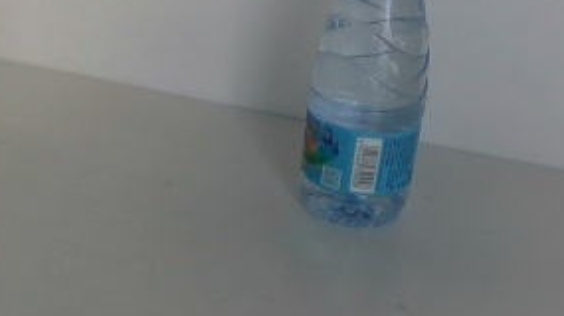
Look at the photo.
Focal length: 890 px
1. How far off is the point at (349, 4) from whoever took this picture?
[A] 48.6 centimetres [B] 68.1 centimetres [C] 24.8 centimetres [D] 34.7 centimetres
A
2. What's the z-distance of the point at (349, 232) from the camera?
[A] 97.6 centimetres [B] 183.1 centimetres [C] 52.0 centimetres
C
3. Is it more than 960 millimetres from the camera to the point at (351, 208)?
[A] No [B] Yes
A
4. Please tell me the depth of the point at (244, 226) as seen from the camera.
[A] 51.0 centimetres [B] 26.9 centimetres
A
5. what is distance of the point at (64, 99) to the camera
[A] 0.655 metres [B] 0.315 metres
A
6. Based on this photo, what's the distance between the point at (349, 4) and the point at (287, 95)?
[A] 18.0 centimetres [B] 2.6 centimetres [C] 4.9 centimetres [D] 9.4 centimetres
A
